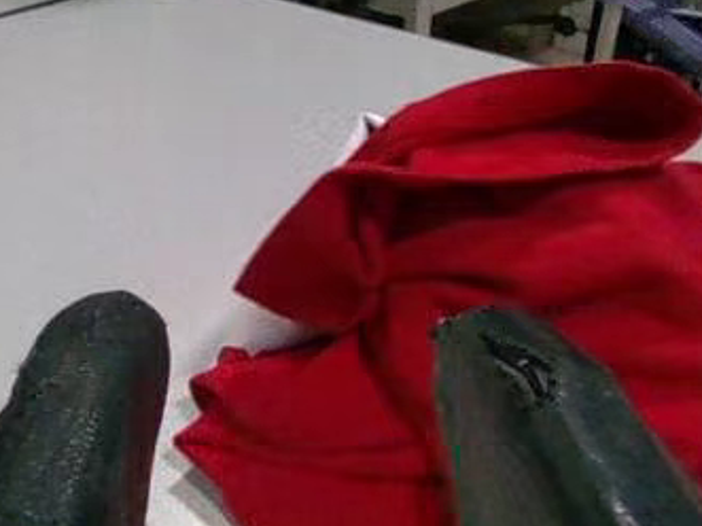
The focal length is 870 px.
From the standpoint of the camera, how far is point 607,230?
22.3 cm

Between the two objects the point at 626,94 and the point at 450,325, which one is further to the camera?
the point at 626,94

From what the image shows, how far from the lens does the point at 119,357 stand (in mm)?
80

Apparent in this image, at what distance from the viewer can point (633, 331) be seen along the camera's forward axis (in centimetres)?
21.7

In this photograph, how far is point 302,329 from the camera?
0.853ft

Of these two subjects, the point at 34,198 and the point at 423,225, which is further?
the point at 34,198

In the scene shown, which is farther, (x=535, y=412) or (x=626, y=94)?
(x=626, y=94)

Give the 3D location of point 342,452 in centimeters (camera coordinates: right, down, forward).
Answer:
(-0.2, 4.7, 21.9)

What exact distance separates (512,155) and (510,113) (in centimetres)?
1.3

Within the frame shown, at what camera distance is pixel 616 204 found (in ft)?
0.749

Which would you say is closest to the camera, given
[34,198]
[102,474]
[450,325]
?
[102,474]

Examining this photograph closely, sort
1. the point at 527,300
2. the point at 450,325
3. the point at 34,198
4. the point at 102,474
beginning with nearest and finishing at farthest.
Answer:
the point at 102,474
the point at 450,325
the point at 527,300
the point at 34,198

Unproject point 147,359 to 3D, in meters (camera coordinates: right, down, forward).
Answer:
(-0.020, 0.010, 0.085)

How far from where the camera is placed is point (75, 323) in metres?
0.084

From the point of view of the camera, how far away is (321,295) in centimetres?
22.5

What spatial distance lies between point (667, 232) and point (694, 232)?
10 millimetres

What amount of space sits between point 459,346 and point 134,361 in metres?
0.033

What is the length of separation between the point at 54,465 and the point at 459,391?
0.146 ft

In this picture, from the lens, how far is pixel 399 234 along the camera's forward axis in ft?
0.731

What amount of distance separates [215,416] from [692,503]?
184 mm

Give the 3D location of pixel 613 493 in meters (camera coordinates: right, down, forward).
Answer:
(0.019, 0.017, 0.067)

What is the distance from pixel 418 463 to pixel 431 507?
11 millimetres

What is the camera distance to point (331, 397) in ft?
0.741
